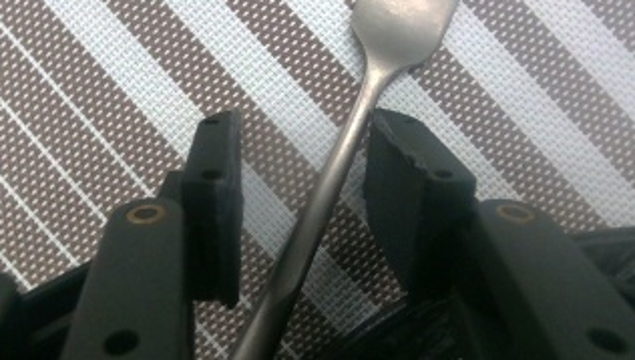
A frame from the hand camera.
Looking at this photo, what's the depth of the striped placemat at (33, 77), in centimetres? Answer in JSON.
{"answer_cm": 10.3}
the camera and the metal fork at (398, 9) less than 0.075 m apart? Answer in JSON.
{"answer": false}
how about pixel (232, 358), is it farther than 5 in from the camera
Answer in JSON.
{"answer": false}
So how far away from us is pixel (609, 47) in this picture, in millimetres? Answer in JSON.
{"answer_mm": 118}
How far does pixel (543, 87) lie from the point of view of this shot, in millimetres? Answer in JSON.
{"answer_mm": 116}
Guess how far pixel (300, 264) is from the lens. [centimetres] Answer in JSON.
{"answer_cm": 10.5}
